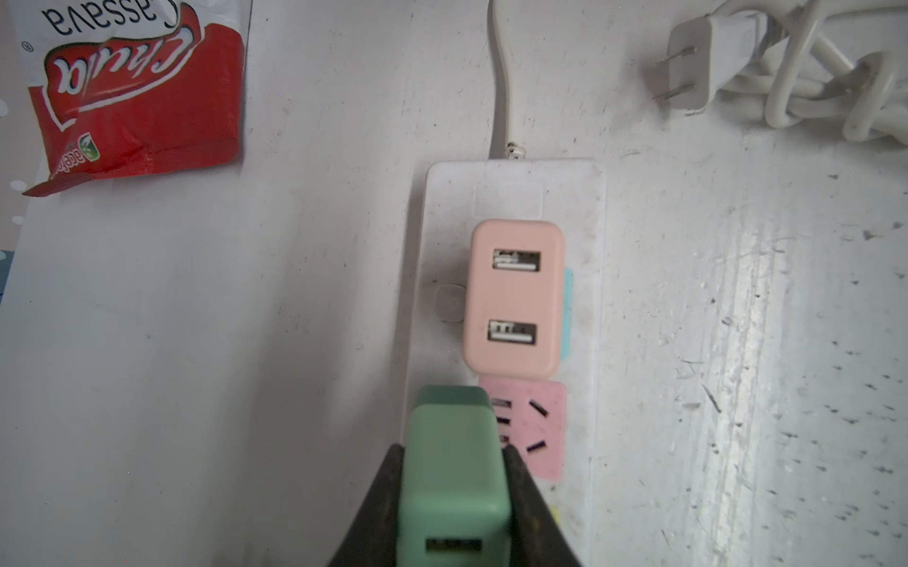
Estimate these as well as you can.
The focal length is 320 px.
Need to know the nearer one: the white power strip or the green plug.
The green plug.

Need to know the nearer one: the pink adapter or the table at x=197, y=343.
The pink adapter.

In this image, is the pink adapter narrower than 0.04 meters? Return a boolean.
True

